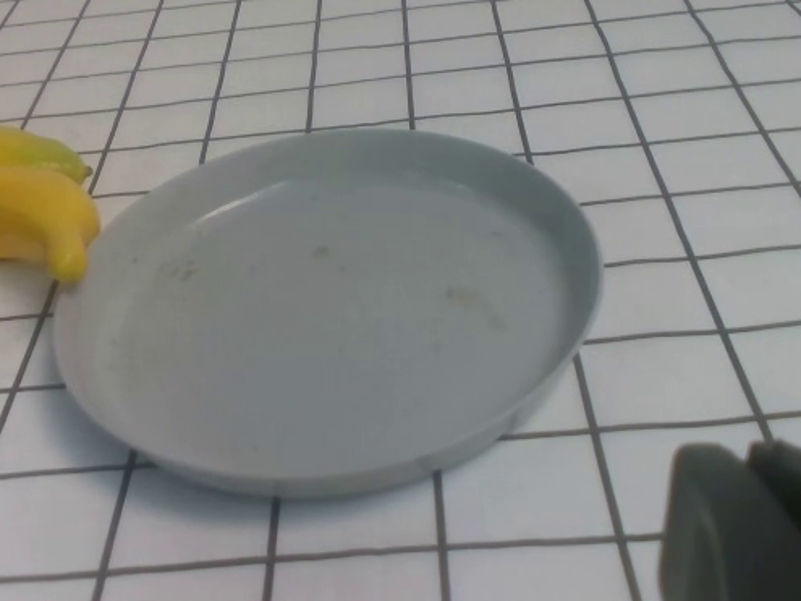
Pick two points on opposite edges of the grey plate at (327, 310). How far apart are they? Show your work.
Real span ~ 18.7 cm
Opposite edges: (54, 344), (600, 283)
Span in the image = sqrt((600 - 54)**2 + (344 - 283)**2) = 549 px
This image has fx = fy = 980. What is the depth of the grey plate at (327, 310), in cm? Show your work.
Distance from the camera = focal length * real span / span in the image = 980 * 18.7 / 549 = 33.4 cm
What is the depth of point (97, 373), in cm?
34.1
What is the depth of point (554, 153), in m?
0.422
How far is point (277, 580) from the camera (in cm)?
27.5
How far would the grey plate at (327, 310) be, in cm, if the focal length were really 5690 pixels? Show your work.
Distance from the camera = focal length * real span / span in the image = 5690 * 18.7 / 549 = 193.8 cm
